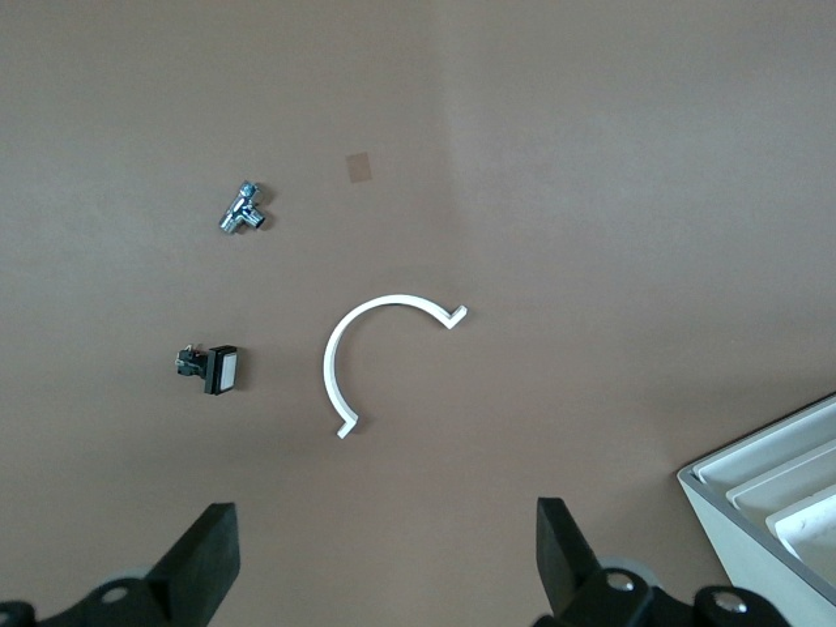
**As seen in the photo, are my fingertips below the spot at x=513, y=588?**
no

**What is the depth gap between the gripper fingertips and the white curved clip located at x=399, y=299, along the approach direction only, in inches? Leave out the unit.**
15.6

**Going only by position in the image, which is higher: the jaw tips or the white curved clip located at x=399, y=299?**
the white curved clip located at x=399, y=299

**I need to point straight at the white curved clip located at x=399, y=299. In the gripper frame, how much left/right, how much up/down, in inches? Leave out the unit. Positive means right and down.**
-0.6, -1.9

